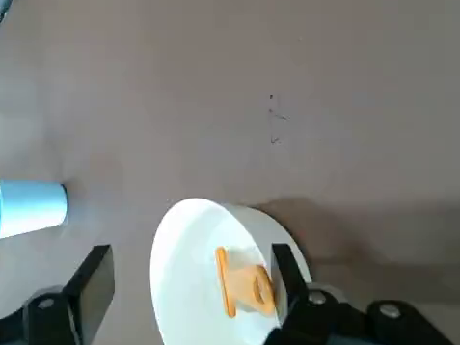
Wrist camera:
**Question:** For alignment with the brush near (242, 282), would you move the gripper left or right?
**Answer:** That's right.

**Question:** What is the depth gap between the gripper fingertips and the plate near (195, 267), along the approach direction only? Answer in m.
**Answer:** That'd be 0.107 meters.

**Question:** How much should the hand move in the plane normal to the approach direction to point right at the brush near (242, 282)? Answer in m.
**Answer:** The gripper should go 0.025 meters right and 0.051 meters down.

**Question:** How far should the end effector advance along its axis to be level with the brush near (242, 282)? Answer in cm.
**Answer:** 6.7 centimeters along the approach axis.

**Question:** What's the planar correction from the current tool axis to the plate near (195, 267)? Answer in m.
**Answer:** Shift 0.006 meters left and 0.062 meters down.

